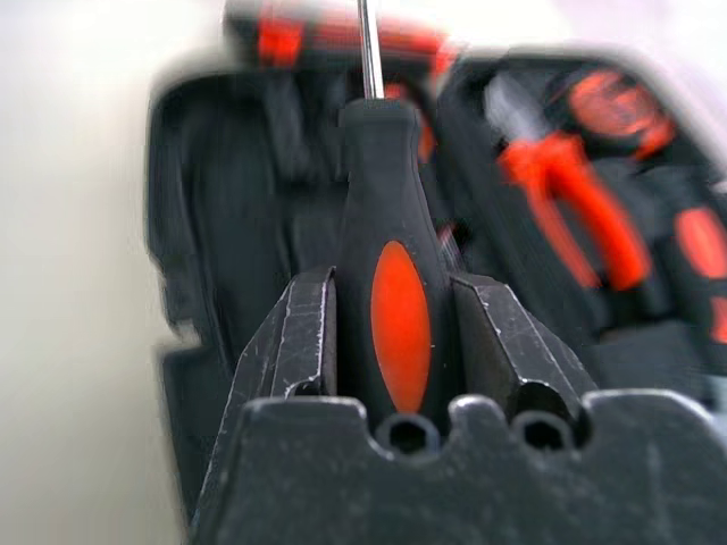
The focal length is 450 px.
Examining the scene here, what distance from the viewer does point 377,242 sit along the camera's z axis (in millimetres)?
86

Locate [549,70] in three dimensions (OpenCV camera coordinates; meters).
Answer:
(0.114, -0.119, 0.270)

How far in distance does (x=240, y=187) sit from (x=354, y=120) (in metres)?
0.117

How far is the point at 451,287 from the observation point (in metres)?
0.088

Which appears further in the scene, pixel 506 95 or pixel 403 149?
pixel 506 95

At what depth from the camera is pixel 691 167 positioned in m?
0.248

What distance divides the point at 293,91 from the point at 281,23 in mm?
62

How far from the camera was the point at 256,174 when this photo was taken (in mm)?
208

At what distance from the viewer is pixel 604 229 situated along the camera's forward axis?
21.4 centimetres

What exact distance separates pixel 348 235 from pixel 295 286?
0.054ft

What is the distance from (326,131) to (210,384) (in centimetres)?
13.1

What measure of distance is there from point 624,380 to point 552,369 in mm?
150

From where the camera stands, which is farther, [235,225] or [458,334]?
[235,225]

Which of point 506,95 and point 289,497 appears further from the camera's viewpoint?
point 506,95

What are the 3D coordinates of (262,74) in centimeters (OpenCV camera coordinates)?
(-4.8, -9.6, 22.3)

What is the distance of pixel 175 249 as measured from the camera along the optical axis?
16.7cm

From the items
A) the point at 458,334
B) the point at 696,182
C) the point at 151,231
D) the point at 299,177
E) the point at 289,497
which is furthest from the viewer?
the point at 696,182

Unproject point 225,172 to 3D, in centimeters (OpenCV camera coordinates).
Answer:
(-6.1, -4.4, 20.5)

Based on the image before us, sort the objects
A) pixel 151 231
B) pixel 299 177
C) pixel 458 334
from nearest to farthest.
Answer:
1. pixel 458 334
2. pixel 151 231
3. pixel 299 177

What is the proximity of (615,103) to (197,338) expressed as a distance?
10.06 inches

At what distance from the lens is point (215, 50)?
0.257 metres

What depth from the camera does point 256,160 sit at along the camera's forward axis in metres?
0.212

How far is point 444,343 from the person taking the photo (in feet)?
0.263
